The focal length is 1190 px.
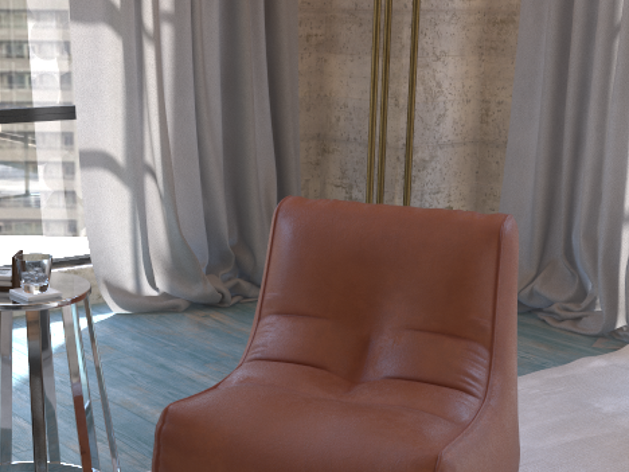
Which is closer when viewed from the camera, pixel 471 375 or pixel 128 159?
pixel 471 375

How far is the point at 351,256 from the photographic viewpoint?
127 inches

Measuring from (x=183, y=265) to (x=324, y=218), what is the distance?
180cm

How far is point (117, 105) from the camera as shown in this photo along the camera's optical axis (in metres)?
4.81

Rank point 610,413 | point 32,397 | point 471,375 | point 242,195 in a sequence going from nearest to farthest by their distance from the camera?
point 32,397, point 471,375, point 610,413, point 242,195

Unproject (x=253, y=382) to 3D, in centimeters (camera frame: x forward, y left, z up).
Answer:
(305, 16, -38)

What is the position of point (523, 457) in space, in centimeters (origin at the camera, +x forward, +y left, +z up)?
(354, -60, -65)

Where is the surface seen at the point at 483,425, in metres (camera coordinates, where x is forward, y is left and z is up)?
(2.95, -0.41, -0.46)

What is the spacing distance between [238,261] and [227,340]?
660 millimetres

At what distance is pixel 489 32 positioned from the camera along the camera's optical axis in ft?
18.4

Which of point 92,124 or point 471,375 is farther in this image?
point 92,124

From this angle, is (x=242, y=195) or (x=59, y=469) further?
(x=242, y=195)

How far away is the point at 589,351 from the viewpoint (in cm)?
467

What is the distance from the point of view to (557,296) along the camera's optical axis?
199 inches

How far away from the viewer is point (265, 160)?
523 centimetres

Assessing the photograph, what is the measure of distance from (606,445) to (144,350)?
5.62 ft

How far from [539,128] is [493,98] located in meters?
0.55

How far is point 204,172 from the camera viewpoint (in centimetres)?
505

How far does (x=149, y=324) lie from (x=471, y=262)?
6.61 ft

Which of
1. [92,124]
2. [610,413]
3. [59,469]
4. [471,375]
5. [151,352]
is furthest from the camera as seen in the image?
[92,124]

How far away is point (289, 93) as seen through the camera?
17.2ft

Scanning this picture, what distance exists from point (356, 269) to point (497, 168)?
257cm

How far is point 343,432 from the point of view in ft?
8.98
